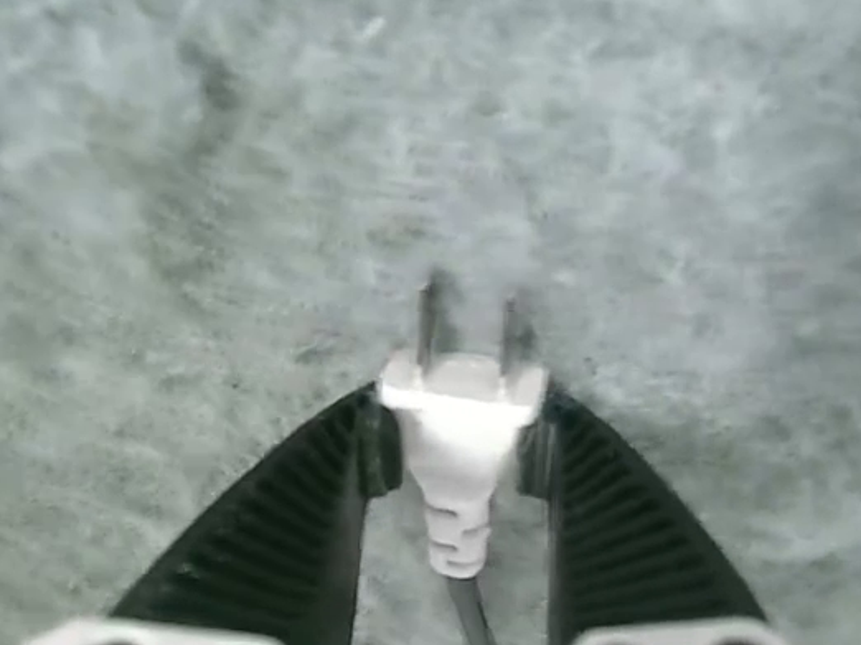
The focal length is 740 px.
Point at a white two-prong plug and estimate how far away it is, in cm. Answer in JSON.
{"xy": [462, 408], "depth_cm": 11.1}
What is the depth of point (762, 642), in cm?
7.5
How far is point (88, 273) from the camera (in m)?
0.118
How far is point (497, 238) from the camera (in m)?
0.108
